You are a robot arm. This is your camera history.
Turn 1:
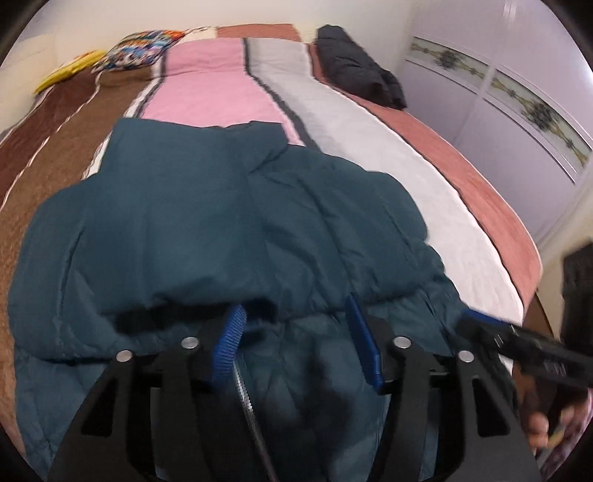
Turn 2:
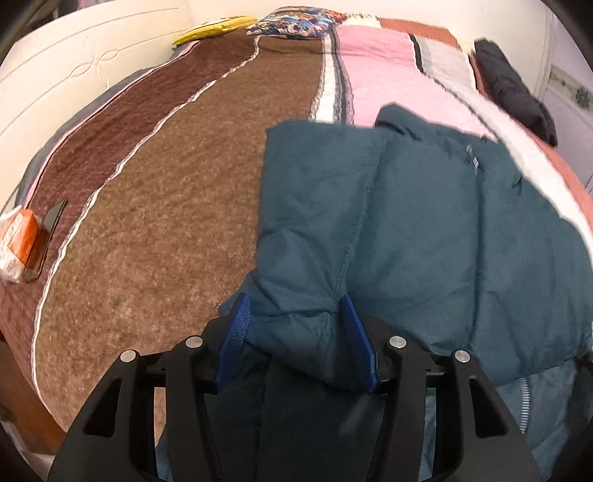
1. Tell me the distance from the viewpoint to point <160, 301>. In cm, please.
Looks like 16.0 cm.
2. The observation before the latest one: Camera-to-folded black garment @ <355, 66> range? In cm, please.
Looks like 72.3 cm.
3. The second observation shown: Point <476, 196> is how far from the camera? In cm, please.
The depth is 15.7 cm.
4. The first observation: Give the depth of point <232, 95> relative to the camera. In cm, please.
The depth is 50.8 cm.
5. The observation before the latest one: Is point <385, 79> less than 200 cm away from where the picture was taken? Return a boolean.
True
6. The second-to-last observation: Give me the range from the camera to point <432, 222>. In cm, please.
Roughly 33.0 cm.
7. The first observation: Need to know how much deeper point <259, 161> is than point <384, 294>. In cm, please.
Around 9.5 cm, I think.
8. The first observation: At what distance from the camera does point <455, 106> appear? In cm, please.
Approximately 101.9 cm.
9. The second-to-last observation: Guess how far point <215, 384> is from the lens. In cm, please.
I'd say 6.2 cm.
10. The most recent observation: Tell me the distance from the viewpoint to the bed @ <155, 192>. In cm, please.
23.1 cm from the camera.
